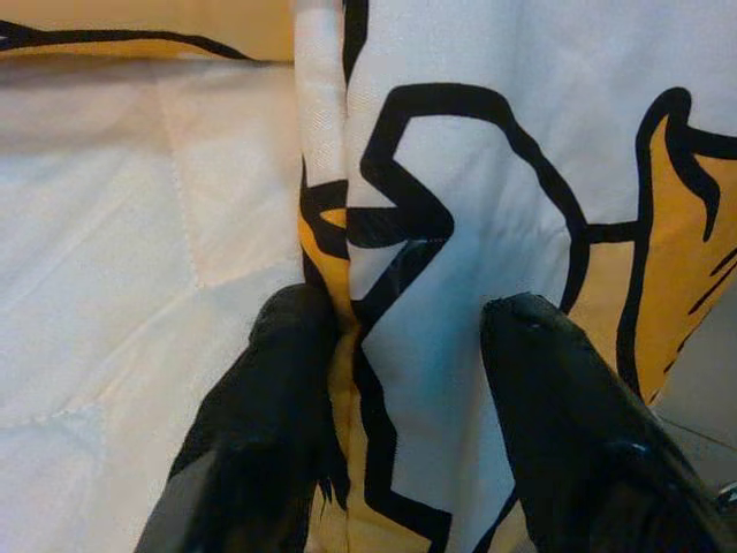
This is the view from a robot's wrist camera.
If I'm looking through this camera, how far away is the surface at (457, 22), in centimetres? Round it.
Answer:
8 cm
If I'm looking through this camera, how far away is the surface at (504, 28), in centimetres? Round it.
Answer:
9 cm
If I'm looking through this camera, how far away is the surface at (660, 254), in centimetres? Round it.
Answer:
14 cm
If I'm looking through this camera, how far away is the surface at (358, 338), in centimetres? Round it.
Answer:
9 cm
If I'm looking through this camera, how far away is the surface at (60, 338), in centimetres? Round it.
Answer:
11 cm
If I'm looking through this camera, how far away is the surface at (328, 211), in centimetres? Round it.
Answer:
9 cm
